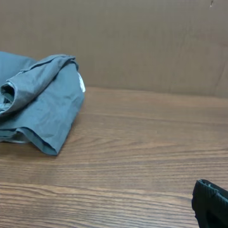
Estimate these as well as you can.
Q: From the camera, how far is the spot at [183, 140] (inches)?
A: 17.1 inches
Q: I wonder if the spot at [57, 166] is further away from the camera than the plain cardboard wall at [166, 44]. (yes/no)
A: no
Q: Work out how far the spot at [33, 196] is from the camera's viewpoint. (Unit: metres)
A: 0.269 metres
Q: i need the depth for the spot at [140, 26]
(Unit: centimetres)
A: 54.8 centimetres
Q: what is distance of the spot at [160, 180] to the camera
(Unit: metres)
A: 0.330 metres
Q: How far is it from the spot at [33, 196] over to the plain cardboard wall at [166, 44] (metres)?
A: 0.501 metres
